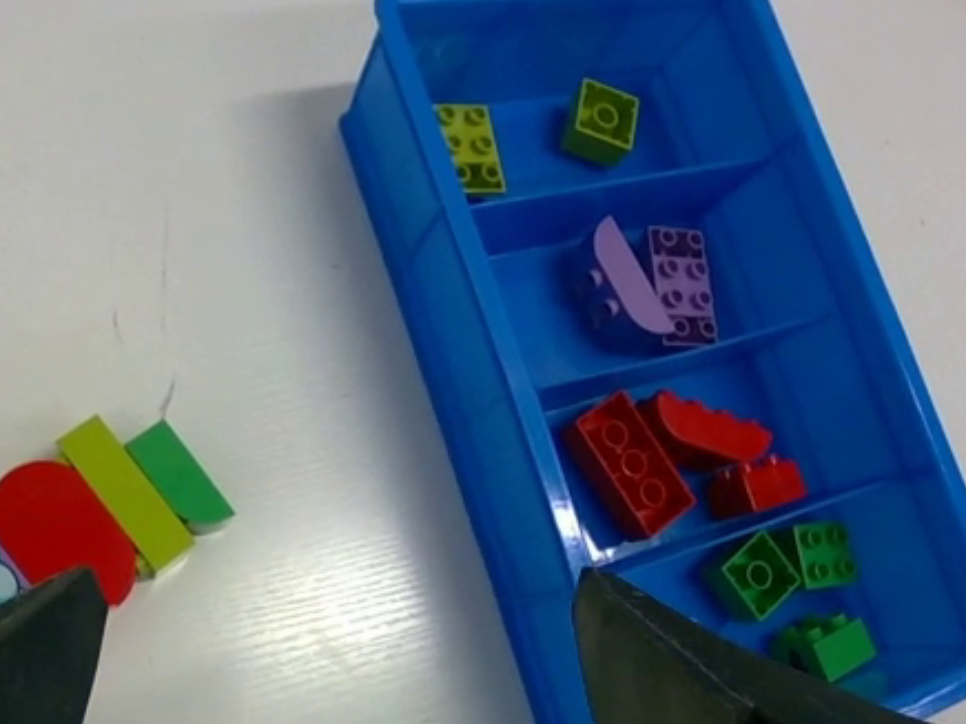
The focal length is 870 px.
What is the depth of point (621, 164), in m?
0.460
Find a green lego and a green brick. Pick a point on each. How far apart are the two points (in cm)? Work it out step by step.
Green lego: at (599, 136), depth ≈ 43.5 cm
Green brick: at (756, 578), depth ≈ 41.5 cm
Offset in the image plane ≈ 23.2 cm
Depth offset = 43.5 − 41.5 = 2.0 cm
Straight-line distance = √(offset in the image plane² + depth offset²) = √(23.2² + 2.0²) = 23.3 cm
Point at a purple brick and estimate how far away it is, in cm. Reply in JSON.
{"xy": [679, 249], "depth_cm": 43.9}
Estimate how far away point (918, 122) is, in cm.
53.9
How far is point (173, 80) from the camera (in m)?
0.407
